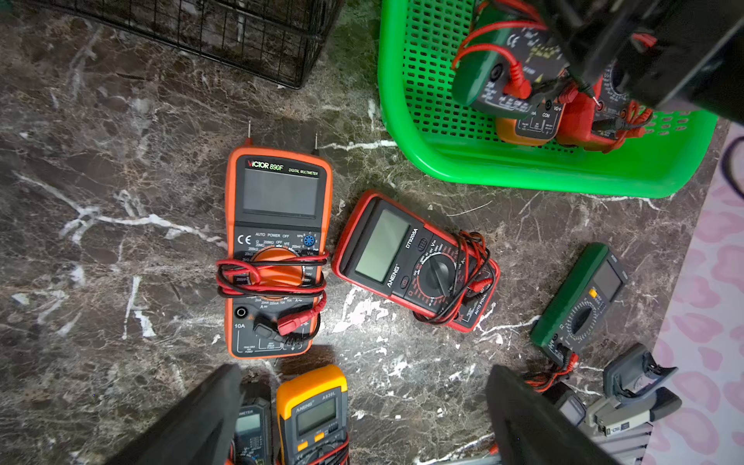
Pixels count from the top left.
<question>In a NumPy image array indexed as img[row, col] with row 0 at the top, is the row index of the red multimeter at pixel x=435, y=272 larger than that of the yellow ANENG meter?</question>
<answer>No.</answer>
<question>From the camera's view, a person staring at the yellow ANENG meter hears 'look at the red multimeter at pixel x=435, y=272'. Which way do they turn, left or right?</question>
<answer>Right.</answer>
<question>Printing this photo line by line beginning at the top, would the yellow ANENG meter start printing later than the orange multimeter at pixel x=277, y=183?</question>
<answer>Yes.</answer>
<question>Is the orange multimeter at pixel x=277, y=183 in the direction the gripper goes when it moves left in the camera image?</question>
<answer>Yes.</answer>
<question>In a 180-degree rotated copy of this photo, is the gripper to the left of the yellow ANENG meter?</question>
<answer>Yes.</answer>
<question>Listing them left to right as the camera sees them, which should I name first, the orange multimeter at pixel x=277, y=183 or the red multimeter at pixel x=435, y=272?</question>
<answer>The orange multimeter.</answer>
